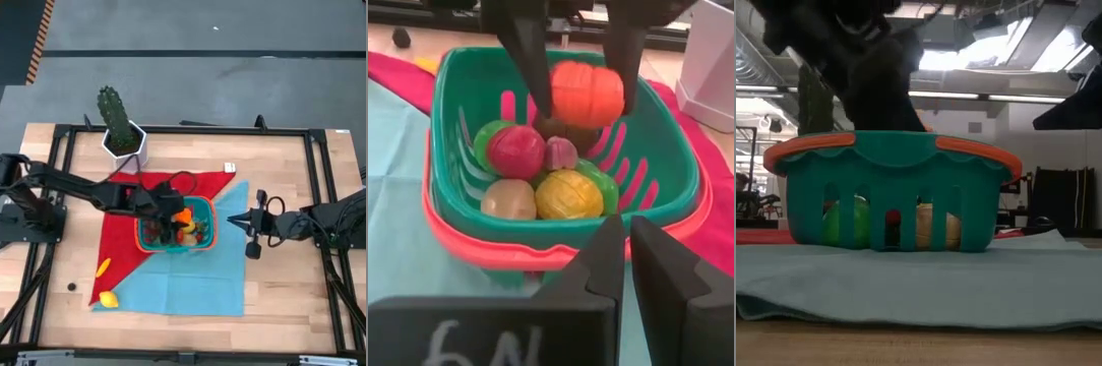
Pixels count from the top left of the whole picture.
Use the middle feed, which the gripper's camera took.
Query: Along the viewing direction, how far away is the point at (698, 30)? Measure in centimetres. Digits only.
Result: 38.8
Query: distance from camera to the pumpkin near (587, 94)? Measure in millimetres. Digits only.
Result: 198
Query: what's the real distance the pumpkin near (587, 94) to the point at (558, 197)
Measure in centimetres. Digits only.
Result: 8.4
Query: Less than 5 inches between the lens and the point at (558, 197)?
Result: No
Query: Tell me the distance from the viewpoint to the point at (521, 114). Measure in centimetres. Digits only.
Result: 35.4
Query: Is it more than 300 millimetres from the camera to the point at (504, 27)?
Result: No
